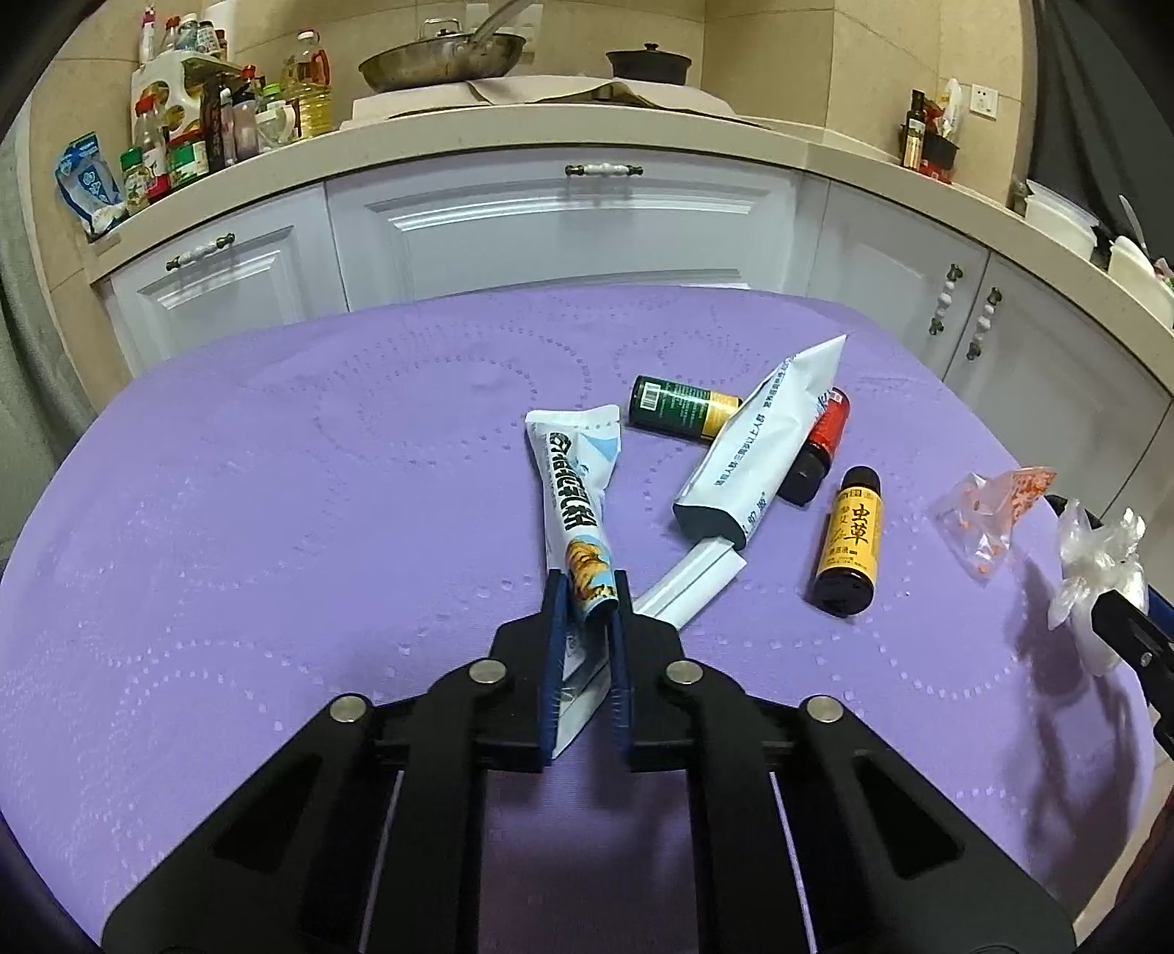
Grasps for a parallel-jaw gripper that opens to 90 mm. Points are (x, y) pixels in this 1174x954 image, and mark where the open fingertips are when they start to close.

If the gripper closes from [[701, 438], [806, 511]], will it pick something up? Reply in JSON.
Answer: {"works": true}

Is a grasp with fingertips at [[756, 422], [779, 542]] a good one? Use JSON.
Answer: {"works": false, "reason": "finger_hits_object"}

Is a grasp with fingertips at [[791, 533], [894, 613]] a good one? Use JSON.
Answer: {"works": true}

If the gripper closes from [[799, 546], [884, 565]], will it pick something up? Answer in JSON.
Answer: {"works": true}

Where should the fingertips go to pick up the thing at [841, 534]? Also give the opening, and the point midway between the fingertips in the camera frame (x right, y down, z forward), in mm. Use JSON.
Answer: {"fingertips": [[801, 520], [890, 554]], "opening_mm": 44, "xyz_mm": [107, 26, 167]}

